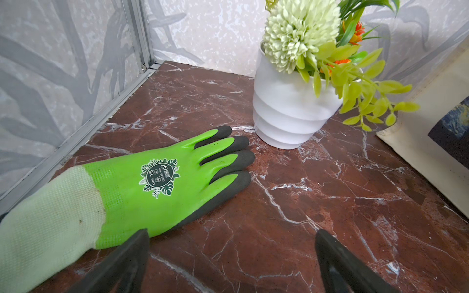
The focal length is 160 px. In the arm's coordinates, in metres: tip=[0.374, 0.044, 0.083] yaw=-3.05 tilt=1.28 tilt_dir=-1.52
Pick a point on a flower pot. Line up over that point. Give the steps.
Flower pot: pixel (290, 114)
Spot straight below the gripper: (221, 270)
Offset right in the image ~ 0.070 m
Offset up in the image ~ 0.134 m
Image right, in the arm's axes = (cos(yaw), sin(yaw)) = (cos(-3.05), sin(-3.05)) = (-0.996, -0.091)
Image up, in the arm's axes = (-sin(yaw), cos(yaw)) = (0.091, -0.996)
Move = offset right * image right + offset up * image up = 0.070 * (-0.996, -0.091) + 0.134 * (0.091, -0.996) = (-0.058, -0.140) m
Target = tip + move = (0.374, 0.044) + (-0.058, -0.140) = (0.316, -0.096) m
Distance to move = sqrt((-0.058)**2 + (-0.140)**2) = 0.152 m
Lined up to begin with (within 0.02 m)? 0.152 >= 0.02, so no
